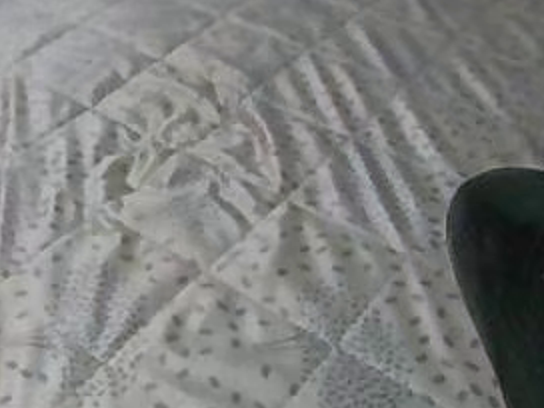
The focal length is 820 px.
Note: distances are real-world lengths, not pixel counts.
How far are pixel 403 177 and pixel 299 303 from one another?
155 millimetres

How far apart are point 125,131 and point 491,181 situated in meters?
0.563

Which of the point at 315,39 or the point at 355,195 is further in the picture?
the point at 315,39

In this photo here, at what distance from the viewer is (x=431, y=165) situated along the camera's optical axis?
0.643 m

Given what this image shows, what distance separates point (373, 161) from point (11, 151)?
0.281 meters

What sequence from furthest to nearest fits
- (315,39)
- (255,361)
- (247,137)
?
(315,39) > (247,137) > (255,361)

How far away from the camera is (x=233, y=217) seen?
0.581 meters

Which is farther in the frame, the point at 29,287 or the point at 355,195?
the point at 355,195

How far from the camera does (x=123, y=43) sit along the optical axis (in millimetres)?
737

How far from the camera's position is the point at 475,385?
497mm

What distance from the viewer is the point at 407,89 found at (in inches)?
28.27

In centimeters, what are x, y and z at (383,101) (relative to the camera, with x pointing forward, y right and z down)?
(70.2, 9.1, -8.7)

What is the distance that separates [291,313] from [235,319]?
0.117 feet

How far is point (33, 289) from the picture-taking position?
20.22 inches

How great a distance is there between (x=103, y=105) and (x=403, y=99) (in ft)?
0.833

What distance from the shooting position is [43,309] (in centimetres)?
50.2

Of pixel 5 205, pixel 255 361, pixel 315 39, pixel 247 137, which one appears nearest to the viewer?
pixel 255 361

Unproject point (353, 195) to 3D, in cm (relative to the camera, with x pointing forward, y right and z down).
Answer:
(60.9, 5.7, -0.7)

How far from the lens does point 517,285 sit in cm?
8.9

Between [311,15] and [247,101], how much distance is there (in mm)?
161

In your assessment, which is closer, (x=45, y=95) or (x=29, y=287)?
(x=29, y=287)

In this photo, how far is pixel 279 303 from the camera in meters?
0.525

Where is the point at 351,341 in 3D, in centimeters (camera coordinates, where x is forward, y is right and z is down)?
(51.0, 4.6, 8.3)
